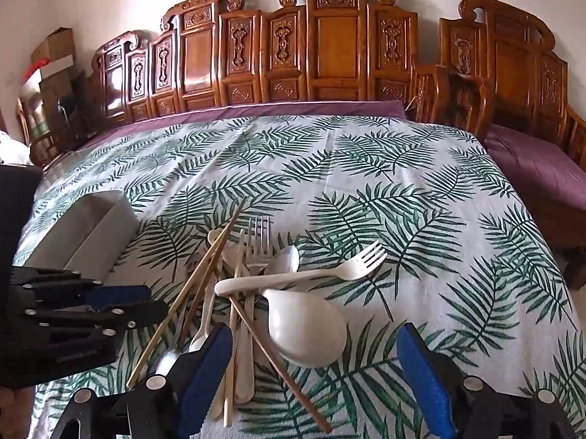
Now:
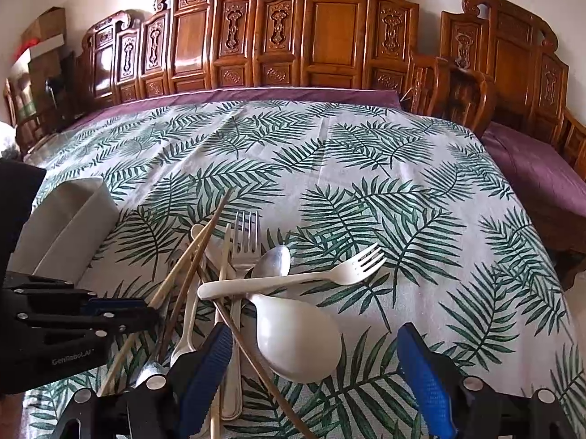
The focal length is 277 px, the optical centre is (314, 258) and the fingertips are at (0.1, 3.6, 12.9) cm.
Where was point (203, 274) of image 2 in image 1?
[219, 274]
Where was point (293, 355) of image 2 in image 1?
[302, 343]
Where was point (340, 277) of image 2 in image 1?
[346, 273]
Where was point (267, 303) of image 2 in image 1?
[278, 297]
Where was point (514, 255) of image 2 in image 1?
[514, 249]
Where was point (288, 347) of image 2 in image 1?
[298, 336]
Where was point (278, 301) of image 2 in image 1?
[288, 294]
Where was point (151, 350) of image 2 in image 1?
[170, 342]
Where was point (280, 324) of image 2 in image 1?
[289, 315]
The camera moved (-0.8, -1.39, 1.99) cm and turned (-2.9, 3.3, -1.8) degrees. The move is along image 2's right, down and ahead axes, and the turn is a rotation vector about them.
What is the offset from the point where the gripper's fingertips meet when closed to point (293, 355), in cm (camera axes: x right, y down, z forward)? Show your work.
In image 1: (302, 343)
Lens distortion: too large to triangulate
Depth by eye ≈ 16.3 cm
Right of the camera ≈ -1.3 cm
Down from the camera ≈ 6.0 cm
From the fingertips = (right, down, depth) − fingertips = (-1.3, 6.0, 16.3) − (0.1, 3.6, 12.9) = (-1.4, 2.4, 3.4) cm
Between the fingers? no
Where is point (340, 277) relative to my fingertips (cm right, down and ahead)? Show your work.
In image 1: (346, 273)
Lens distortion: small
Corrected for the turn = (346, 273) rotated by (2.9, -3.3, 1.8) degrees = (330, 260)
Parallax in y = 260 − 277 = -17 px
Pixels from centre = 260 − 258 = 2 px
Depth = (focal length × move down − pixels from centre × move ahead) / parallax = (277 × (-1.39) − 2 × 1.99) / (-17) = (-385.03 − 3.98) / (-17) = -389.01 / (-17) = 22.9 cm
Right of the camera = (x − centre x) × depth / focal length = (340 − 314) × 22.9 / 277 = 2.1 cm
Down from the camera = (y − centre y) × depth / focal length = (277 − 258) × 22.9 / 277 = 1.6 cm
From the fingertips = (right, down, depth) − fingertips = (2.1, 1.6, 22.9) − (0.1, 3.6, 12.9) = (2.0, -2.0, 10.0) cm
Between the fingers? no
